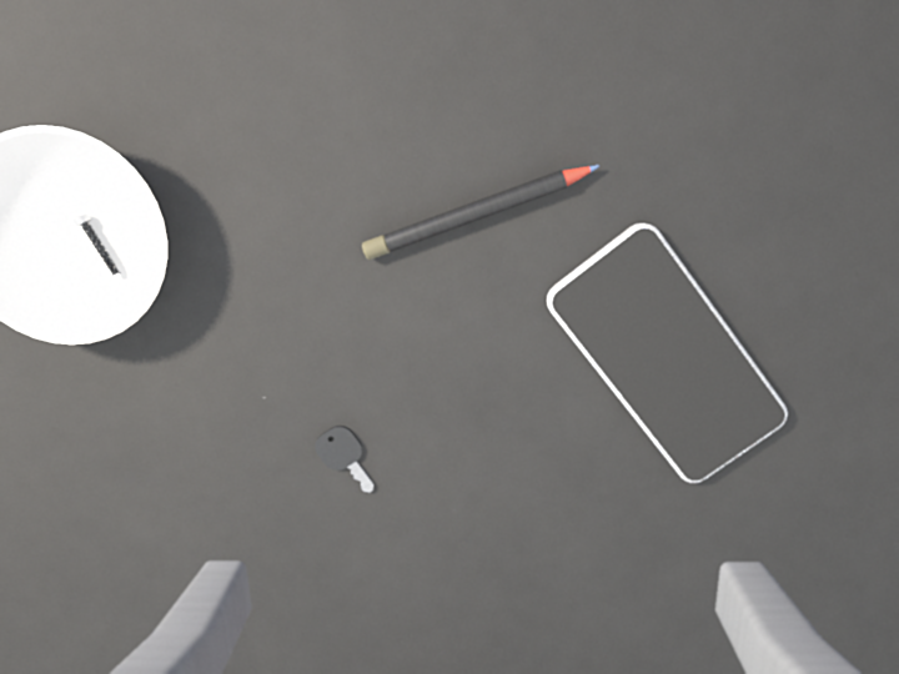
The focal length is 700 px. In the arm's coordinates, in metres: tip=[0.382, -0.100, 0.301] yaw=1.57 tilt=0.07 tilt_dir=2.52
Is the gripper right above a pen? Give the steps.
Pen: pixel (473, 211)
Going straight down, the gripper lands at: (455, 275)
Offset right in the picture ≈ 0.011 m
Offset up in the picture ≈ 0.038 m
Picture right, in the arm's axes = (cos(yaw), sin(yaw)) = (cos(1.57), sin(1.57)) = (0.001, 1.000)
Picture up, in the arm's axes = (-sin(yaw), cos(yaw)) = (-1.000, 0.001)
Move = offset right × picture right + offset up × picture up = 0.011 × (0.001, 1.000) + 0.038 × (-1.000, 0.001) = (-0.038, 0.011) m
Target = tip + move = (0.382, -0.100) + (-0.038, 0.011) = (0.344, -0.089) m
Length of the move = √((-0.038)² + 0.011²) = 0.040 m
Lined up (within 0.02 m)? 0.040 ≥ 0.02, so no
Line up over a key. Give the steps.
Key: pixel (342, 453)
Going straight down, the gripper lands at: (455, 275)
Offset right in the picture ≈ -0.074 m
Offset up in the picture ≈ -0.113 m
Picture right, in the arm's axes = (cos(yaw), sin(yaw)) = (cos(1.57), sin(1.57)) = (0.001, 1.000)
Picture up, in the arm's axes = (-sin(yaw), cos(yaw)) = (-1.000, 0.001)
Move = offset right × picture right + offset up × picture up = -0.074 × (0.001, 1.000) + (-0.113) × (-1.000, 0.001) = (0.113, -0.074) m
Target = tip + move = (0.382, -0.100) + (0.113, -0.074) = (0.495, -0.174) m
Length of the move = √(0.113² + (-0.074)²) = 0.135 m
Already lined up (within 0.02 m)? 0.135 ≥ 0.02, so no
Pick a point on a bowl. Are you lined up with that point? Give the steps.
Bowl: pixel (59, 252)
Going straight down, the gripper lands at: (455, 275)
Offset right in the picture ≈ -0.232 m
Offset up in the picture ≈ 0.018 m
Picture right, in the arm's axes = (cos(yaw), sin(yaw)) = (cos(1.57), sin(1.57)) = (0.001, 1.000)
Picture up, in the arm's axes = (-sin(yaw), cos(yaw)) = (-1.000, 0.001)
Move = offset right × picture right + offset up × picture up = -0.232 × (0.001, 1.000) + 0.018 × (-1.000, 0.001) = (-0.018, -0.232) m
Target = tip + move = (0.382, -0.100) + (-0.018, -0.232) = (0.364, -0.332) m
Length of the move = √((-0.018)² + (-0.232)²) = 0.233 m
Lined up (within 0.02 m)? 0.233 ≥ 0.02, so no
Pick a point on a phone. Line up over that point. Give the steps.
Phone: pixel (667, 353)
Going straight down, the gripper lands at: (455, 275)
Offset right in the picture ≈ 0.128 m
Offset up in the picture ≈ -0.049 m
Picture right, in the arm's axes = (cos(yaw), sin(yaw)) = (cos(1.57), sin(1.57)) = (0.001, 1.000)
Picture up, in the arm's axes = (-sin(yaw), cos(yaw)) = (-1.000, 0.001)
Move = offset right × picture right + offset up × picture up = 0.128 × (0.001, 1.000) + (-0.049) × (-1.000, 0.001) = (0.049, 0.128) m
Target = tip + move = (0.382, -0.100) + (0.049, 0.128) = (0.431, 0.028) m
Length of the move = √(0.049² + 0.128²) = 0.137 m
Already lined up (within 0.02 m)? 0.137 ≥ 0.02, so no
